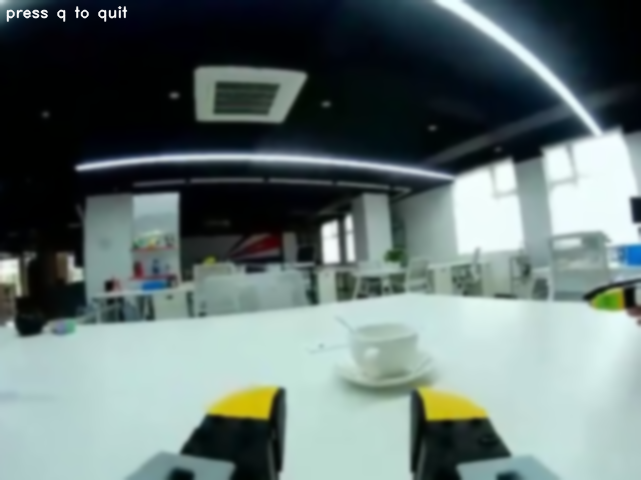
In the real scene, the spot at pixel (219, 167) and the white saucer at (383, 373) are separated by 4.8 metres, point to point.
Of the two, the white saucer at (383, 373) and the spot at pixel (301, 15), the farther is the spot at pixel (301, 15).
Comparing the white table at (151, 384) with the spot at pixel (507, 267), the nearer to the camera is the white table at (151, 384).
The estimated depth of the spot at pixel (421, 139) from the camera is 3.9 metres.
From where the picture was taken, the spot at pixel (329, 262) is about 5.9 metres away.
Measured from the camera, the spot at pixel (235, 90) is 2.3 metres away.
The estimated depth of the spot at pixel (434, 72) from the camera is 2.3 metres.
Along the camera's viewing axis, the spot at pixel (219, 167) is 4.6 metres out.
